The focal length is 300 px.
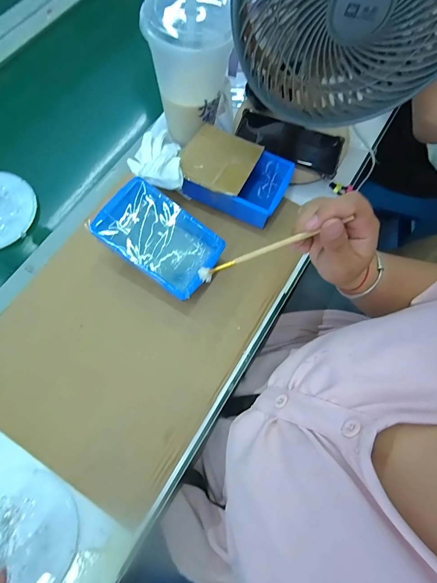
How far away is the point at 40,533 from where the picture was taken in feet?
1.022

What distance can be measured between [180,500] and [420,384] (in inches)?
14.77

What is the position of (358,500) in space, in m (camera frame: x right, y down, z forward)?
(0.089, 0.133, 0.189)

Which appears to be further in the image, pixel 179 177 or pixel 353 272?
pixel 179 177

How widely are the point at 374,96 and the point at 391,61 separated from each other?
0.110 feet

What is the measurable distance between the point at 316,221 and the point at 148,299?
0.832 ft

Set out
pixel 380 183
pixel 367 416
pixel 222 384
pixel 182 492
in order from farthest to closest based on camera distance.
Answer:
pixel 380 183 > pixel 182 492 > pixel 222 384 > pixel 367 416

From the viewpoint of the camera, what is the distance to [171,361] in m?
0.400

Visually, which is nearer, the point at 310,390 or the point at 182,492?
the point at 310,390

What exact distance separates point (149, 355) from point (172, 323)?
0.172ft

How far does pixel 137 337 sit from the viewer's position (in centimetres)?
40.7

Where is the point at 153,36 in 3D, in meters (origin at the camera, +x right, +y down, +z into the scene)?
(-0.075, -0.289, 0.356)

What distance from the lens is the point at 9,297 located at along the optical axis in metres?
0.417

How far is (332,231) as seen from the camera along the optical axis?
9.84 inches

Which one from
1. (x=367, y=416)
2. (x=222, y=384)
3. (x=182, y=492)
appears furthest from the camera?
(x=182, y=492)

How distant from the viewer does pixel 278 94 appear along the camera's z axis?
385mm

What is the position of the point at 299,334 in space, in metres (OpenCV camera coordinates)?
(0.131, 0.071, 0.492)

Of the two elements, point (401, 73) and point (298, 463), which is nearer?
point (298, 463)

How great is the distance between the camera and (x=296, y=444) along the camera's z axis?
9.60 inches

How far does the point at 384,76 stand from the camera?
32.5cm

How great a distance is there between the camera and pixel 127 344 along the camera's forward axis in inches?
15.87

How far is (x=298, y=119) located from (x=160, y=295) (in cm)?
28.0

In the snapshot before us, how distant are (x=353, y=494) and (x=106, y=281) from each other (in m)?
0.369
